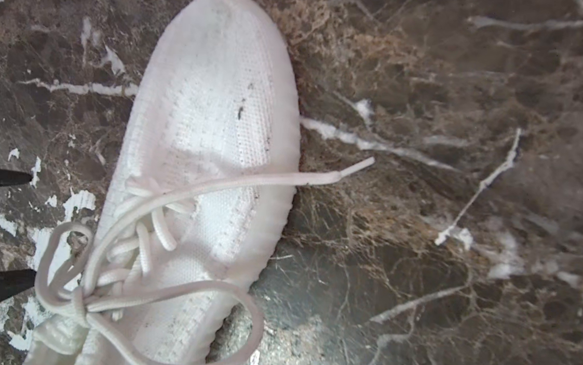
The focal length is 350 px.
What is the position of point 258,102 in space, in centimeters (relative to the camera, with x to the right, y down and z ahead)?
(-1.5, -3.3, 15.7)

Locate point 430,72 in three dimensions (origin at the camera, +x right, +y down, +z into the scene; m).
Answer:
(0.061, -0.045, 0.162)

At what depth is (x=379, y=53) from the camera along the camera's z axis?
0.168m

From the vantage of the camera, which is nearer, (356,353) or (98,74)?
(356,353)

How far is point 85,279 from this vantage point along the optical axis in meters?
0.145

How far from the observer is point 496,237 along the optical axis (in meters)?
0.155

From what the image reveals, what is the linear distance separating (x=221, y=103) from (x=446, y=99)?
0.100 m

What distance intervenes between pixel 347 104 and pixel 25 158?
228 mm

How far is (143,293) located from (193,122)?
7.6 cm

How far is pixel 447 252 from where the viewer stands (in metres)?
0.160

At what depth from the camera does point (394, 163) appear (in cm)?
16.7

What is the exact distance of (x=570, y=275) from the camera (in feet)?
0.483

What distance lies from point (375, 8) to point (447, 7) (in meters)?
0.030

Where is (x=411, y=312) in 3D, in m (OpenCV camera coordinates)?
(0.057, 0.058, 0.165)

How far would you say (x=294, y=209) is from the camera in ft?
0.594

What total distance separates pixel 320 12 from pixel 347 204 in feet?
0.287

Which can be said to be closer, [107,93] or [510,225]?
[510,225]

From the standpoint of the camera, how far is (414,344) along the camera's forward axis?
16.5cm

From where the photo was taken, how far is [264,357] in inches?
7.40

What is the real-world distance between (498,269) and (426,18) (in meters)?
0.107
